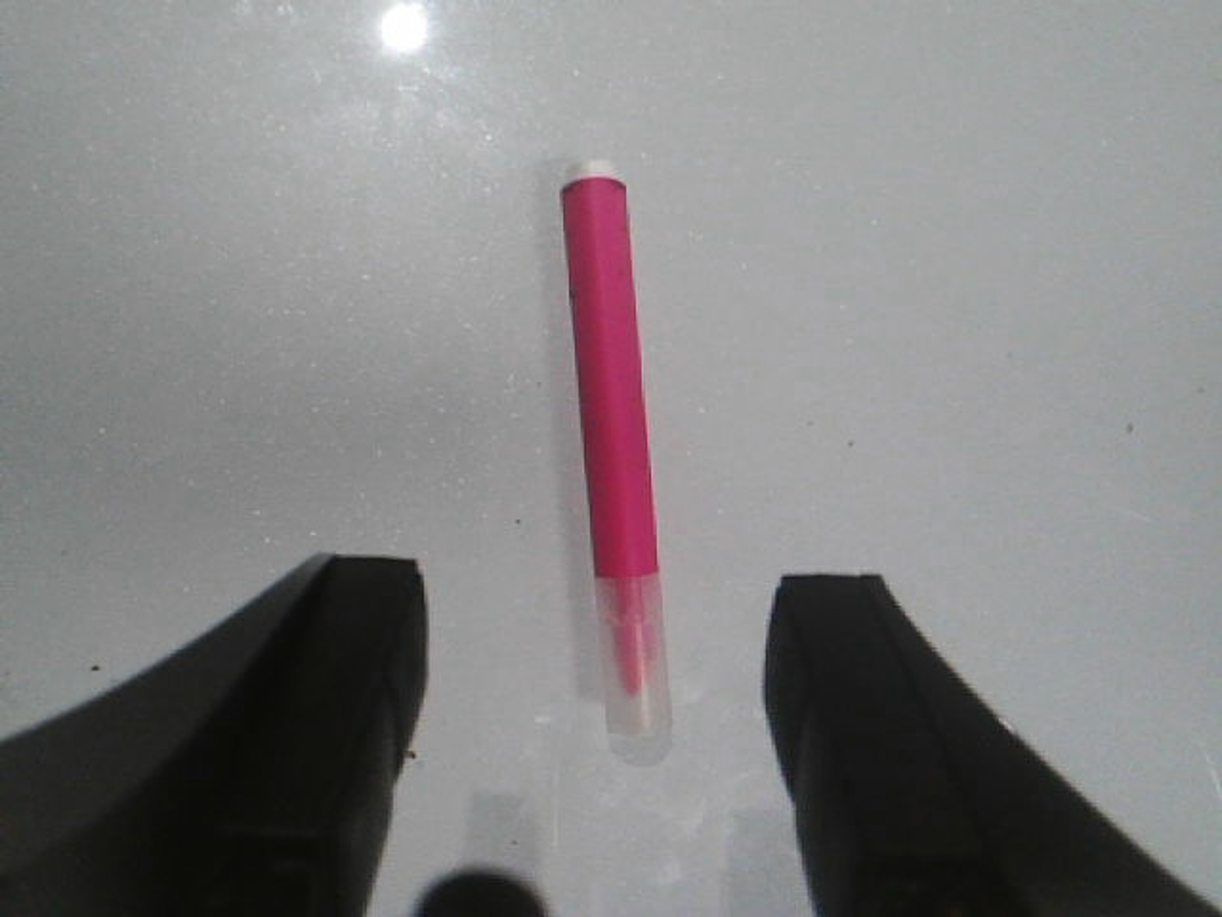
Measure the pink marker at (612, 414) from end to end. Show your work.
True span ≈ 13.5 cm
Edge pixels: (591, 163), (640, 734)
Span in pixels = sqrt((640 - 591)^2 + (734 - 163)^2) = 573 px
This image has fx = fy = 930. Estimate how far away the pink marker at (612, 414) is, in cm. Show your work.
Distance = focal length * true span / span in pixels = 930 * 13.5 / 573 = 21.9 cm
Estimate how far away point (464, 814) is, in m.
0.217
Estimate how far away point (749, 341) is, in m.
0.233
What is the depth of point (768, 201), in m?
0.237
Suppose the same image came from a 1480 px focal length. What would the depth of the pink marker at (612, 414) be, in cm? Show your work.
Distance = focal length * true span / span in pixels = 1480 * 13.5 / 573 = 34.9 cm
